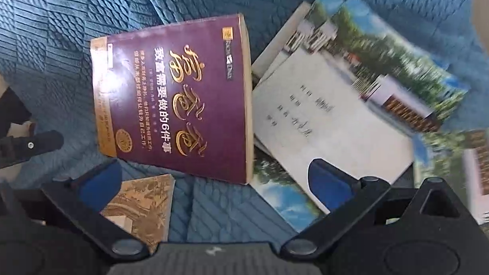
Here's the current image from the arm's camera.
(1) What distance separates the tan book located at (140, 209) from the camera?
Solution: 27.1 cm
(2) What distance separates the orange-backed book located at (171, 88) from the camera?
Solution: 28.1 cm
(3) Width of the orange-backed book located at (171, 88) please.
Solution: 14.3 cm
